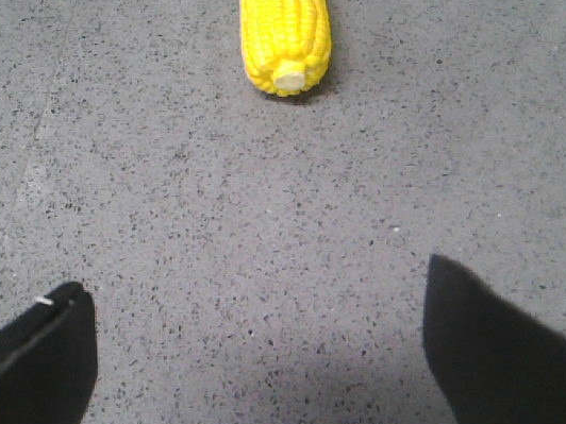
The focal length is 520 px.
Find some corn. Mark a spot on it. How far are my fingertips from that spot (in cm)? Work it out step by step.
Where the fingertips would meet: pixel (266, 316), depth ≈ 11.7 cm
Corn: pixel (283, 9), depth ≈ 28.7 cm
Ahead = object depth - fingertip depth = 28.7 - 11.7 = 17.0 cm
Right of the fingertips ≈ 1.4 cm
Down from the fingertips ≈ -12.1 cm
Straight-line distance = √(ahead² + right² + down²) = √(17.0² + 1.4² + (-12.1)²) = 20.9 cm
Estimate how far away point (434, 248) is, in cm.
26.1
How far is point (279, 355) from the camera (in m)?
0.24
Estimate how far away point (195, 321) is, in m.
0.24
